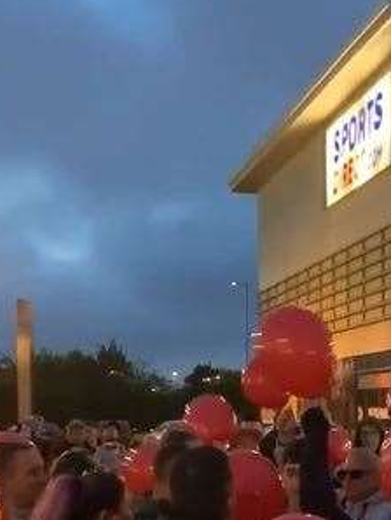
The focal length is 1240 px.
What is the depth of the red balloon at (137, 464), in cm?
740.2
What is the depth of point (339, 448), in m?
7.391
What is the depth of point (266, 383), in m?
6.418
